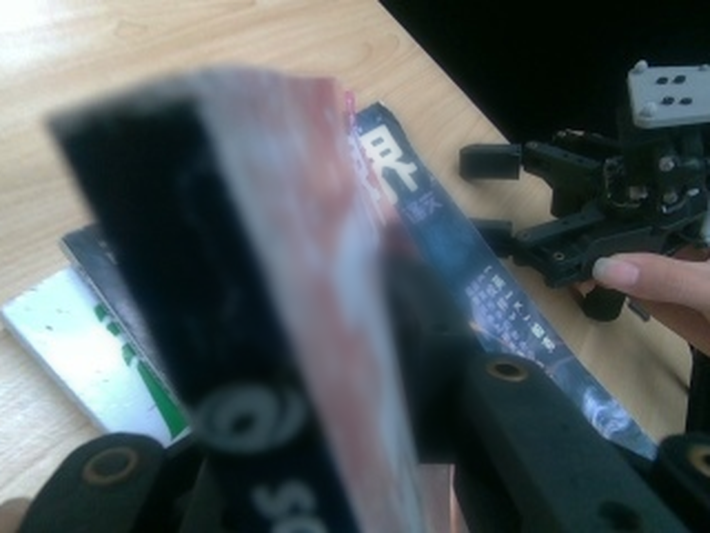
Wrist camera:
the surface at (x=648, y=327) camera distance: 397 mm
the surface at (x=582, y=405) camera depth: 259 mm
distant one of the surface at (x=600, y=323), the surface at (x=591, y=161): the surface at (x=600, y=323)
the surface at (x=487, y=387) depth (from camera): 70 mm
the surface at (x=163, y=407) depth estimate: 154 mm
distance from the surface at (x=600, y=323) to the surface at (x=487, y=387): 331 mm
